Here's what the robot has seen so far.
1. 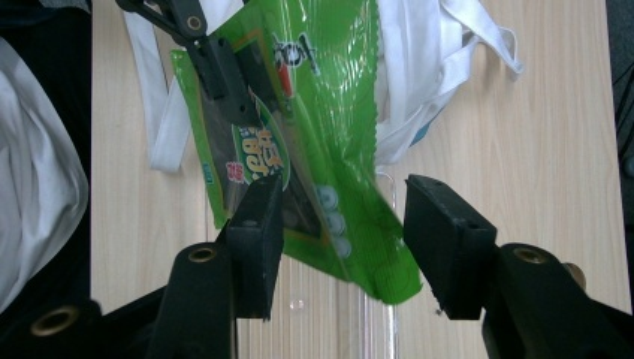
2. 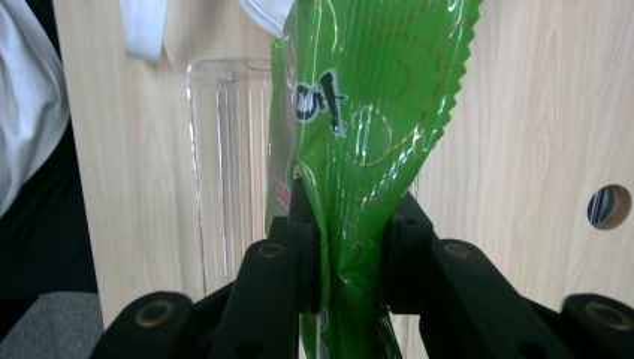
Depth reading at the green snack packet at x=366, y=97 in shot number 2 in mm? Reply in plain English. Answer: About 69 mm from the camera.
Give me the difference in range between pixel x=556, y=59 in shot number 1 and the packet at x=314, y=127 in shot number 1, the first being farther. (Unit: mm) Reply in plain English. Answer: Roughly 280 mm.
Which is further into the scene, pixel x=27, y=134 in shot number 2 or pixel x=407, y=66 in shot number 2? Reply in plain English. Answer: I think pixel x=27, y=134 in shot number 2.
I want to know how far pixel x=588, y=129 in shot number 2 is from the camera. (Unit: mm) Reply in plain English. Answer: That's 318 mm.
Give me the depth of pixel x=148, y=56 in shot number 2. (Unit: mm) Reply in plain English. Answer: It's 236 mm away.
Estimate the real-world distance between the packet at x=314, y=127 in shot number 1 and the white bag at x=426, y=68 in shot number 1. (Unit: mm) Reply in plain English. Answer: About 203 mm apart.
